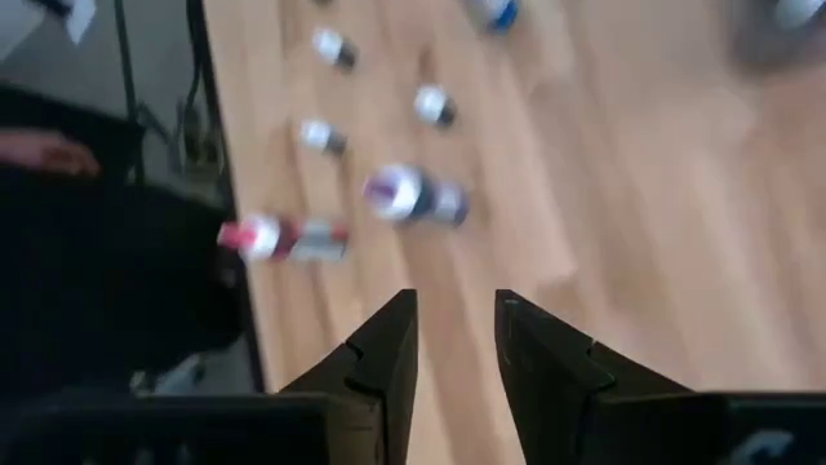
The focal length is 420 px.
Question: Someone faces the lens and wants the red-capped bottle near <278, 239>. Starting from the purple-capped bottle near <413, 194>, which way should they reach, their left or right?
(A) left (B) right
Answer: (B) right

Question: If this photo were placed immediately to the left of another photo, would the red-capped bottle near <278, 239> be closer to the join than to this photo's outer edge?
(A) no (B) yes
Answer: (A) no

